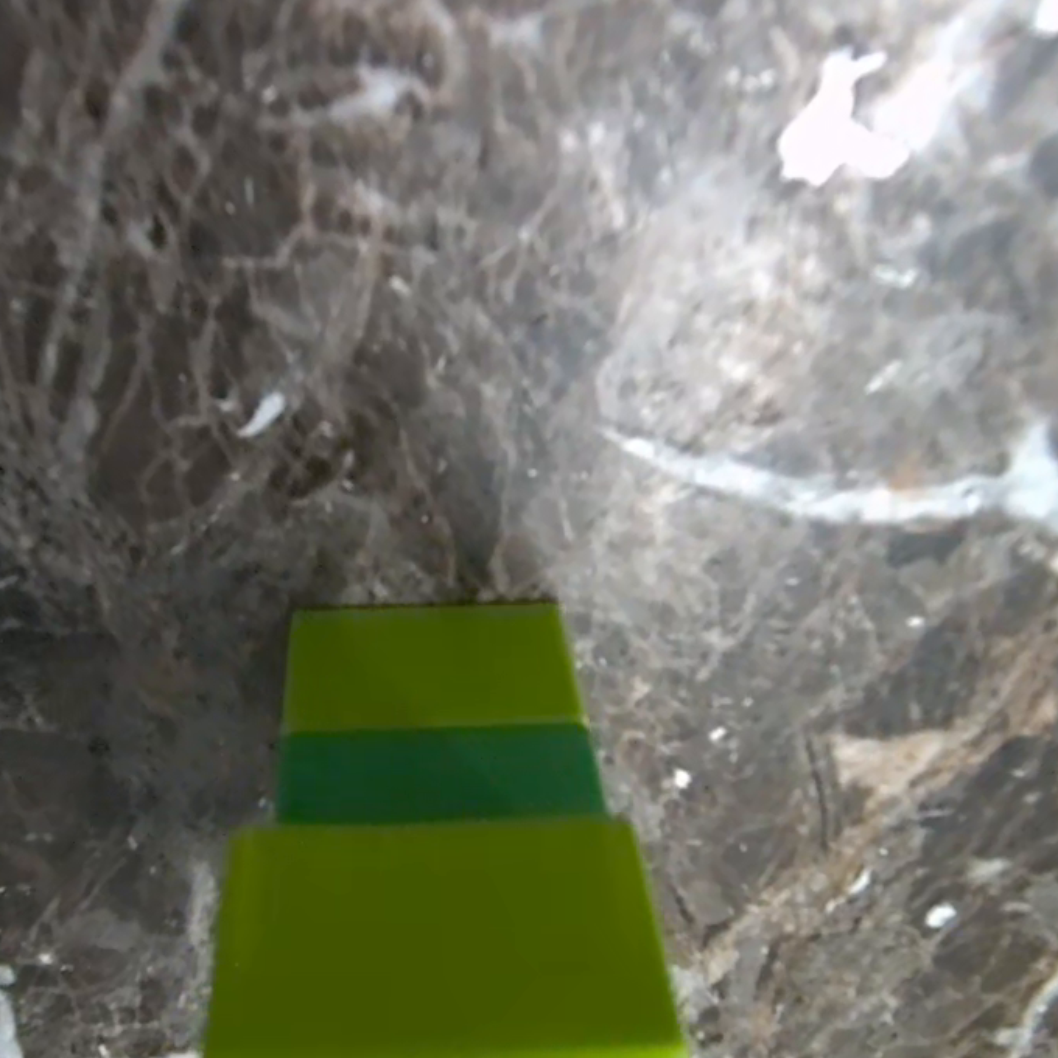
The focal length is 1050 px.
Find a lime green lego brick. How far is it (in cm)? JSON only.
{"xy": [383, 668], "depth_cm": 11.3}
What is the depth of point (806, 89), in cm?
9.1
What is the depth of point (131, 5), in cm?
8.6
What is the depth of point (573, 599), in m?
0.12
